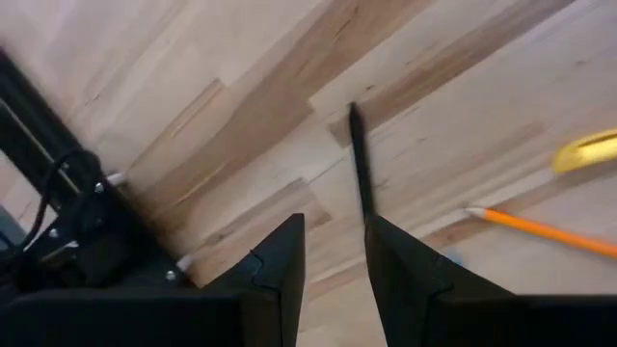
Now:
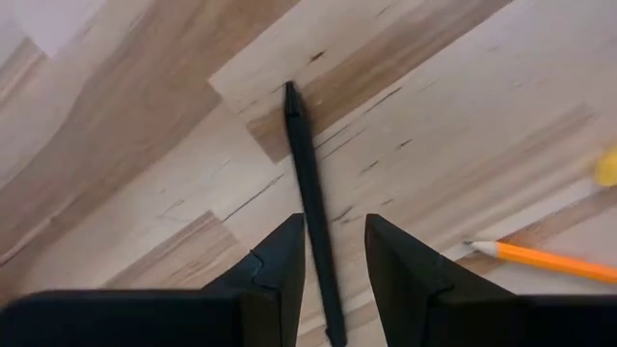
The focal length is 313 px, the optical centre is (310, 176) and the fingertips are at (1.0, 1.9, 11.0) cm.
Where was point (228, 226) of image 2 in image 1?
[311, 187]
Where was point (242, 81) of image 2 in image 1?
[327, 100]
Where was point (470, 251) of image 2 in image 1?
[468, 214]
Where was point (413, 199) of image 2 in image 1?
[428, 175]
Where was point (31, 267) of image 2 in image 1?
[195, 206]
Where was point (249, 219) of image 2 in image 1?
[324, 183]
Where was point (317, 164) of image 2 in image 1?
[367, 150]
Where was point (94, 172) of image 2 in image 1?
[238, 150]
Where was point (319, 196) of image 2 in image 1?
[367, 172]
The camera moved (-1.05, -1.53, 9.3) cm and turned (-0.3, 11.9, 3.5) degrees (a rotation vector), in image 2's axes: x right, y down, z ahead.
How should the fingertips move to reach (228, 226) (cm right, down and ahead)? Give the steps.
In image 1: (311, 187)
Lens distortion: small
With the camera's turn undone = (311, 187) rotated by (0.3, -11.9, -3.5) degrees = (246, 188)
Parallax in y = 188 − 226 = -38 px
Pixels from centre = 188 − 176 = 12 px
Depth = (focal length × move down − pixels from centre × move ahead) / parallax = (313 × (-1.53) − 12 × 9.3) / (-38) = (-478.89 − 111.6) / (-38) = -590.49 / (-38) = 15.5 cm
Right of the camera = (x − centre x) × depth / focal length = (228 − 310) × 15.5 / 313 = -4.1 cm
Down from the camera = (y − centre y) × depth / focal length = (226 − 176) × 15.5 / 313 = 2.5 cm
Offset = (right, down, depth) − fingertips = (-4.1, 2.5, 15.5) − (1.0, 1.9, 11.0) = (-5.1, 0.6, 4.5) cm
Between the fingers? no
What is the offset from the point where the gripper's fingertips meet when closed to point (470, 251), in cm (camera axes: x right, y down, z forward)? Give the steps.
In image 1: (468, 214)
Lens distortion: small
With the camera's turn undone = (468, 214) rotated by (0.3, -11.9, -3.5) degrees = (395, 202)
Parallax in x = 395 − 470 = -75 px
Pixels from centre = 395 − 310 = 85 px
Depth = (focal length × move right − pixels from centre × move ahead) / parallax = (313 × (-1.05) − 85 × 9.3) / (-75) = (-328.65 − 790.5) / (-75) = -1119.15 / (-75) = 14.9 cm
Right of the camera = (x − centre x) × depth / focal length = (470 − 310) × 14.9 / 313 = 7.6 cm
Down from the camera = (y − centre y) × depth / focal length = (251 − 176) × 14.9 / 313 = 3.6 cm
Offset = (right, down, depth) − fingertips = (7.6, 3.6, 14.9) − (1.0, 1.9, 11.0) = (6.6, 1.7, 3.9) cm
Between the fingers? no
